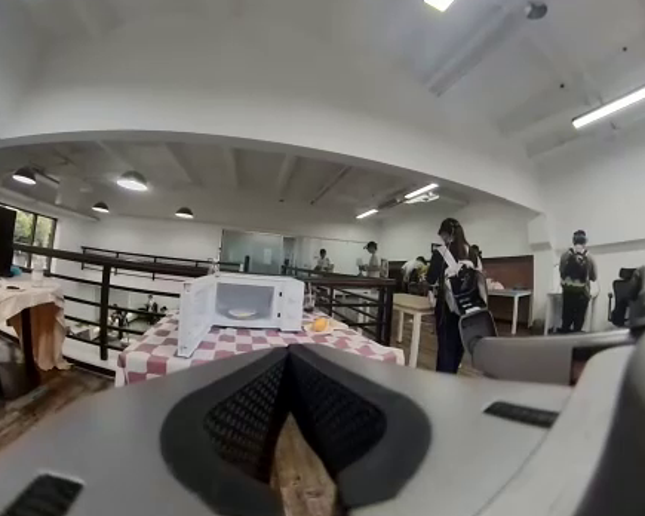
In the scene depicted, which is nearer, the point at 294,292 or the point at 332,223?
the point at 294,292

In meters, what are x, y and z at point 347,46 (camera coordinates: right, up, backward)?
(0.393, 2.326, -1.908)

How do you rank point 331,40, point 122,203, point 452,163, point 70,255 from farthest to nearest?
point 122,203
point 452,163
point 331,40
point 70,255

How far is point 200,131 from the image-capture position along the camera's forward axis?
1538mm

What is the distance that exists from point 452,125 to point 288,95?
2.113 m

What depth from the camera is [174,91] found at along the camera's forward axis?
4.690ft

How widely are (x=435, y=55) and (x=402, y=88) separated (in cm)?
55.8

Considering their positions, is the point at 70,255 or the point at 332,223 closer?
the point at 70,255

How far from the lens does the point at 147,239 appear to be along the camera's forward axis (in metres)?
4.014

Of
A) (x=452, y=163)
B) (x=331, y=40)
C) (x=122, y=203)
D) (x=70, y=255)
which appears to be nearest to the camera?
(x=70, y=255)

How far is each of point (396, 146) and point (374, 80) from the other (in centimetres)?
81.0

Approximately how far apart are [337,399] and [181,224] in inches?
207.47

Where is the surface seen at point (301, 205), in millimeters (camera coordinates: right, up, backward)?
(-460, 1221, -5069)

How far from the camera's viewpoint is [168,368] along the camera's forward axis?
55.6 cm

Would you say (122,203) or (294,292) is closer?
(294,292)

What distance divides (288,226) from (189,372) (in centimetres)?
501.6

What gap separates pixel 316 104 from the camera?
1.878 metres

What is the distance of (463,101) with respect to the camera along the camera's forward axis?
2.506 m

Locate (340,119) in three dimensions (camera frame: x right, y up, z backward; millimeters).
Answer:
(214, 1335, -1957)

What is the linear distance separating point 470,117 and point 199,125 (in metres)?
3.408

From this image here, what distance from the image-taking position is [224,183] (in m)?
4.475

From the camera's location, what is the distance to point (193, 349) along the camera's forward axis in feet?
2.173

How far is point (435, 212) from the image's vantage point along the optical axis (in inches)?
209.39
